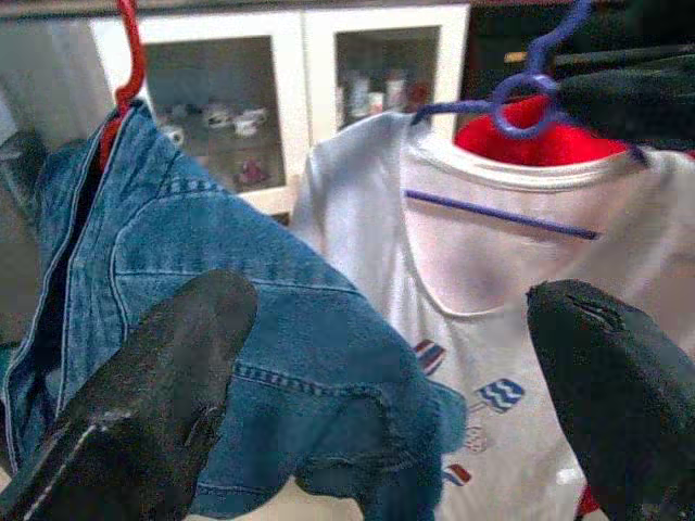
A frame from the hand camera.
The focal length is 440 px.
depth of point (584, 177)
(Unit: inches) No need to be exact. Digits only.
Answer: 12
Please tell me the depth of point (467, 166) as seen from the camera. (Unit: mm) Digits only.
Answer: 348
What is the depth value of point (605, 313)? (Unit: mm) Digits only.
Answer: 80
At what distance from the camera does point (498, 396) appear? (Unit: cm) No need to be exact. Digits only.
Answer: 40
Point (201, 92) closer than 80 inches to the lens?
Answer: yes
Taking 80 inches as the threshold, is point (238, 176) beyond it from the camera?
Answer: no
